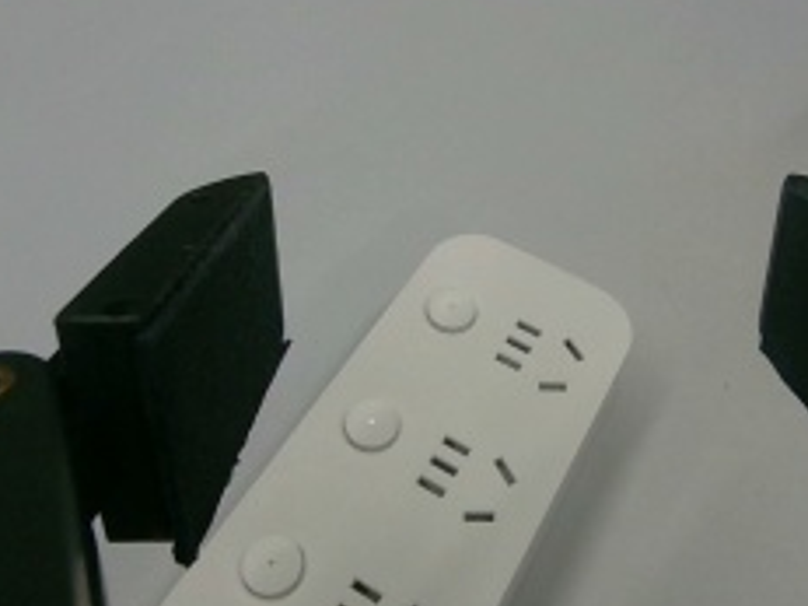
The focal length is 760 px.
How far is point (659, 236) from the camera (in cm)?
28.4
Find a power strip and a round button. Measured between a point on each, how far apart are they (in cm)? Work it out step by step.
Power strip: pixel (351, 579), depth ≈ 17.7 cm
Round button: pixel (274, 565), depth ≈ 17.6 cm
Gap across the image ≈ 1.8 cm
Depth gap = 17.7 − 17.6 = 0.1 cm
Straight-line distance = √(gap across the image² + depth gap²) = √(1.8² + 0.1²) = 1.8 cm
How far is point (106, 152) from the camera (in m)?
0.298
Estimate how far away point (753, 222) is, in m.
0.291
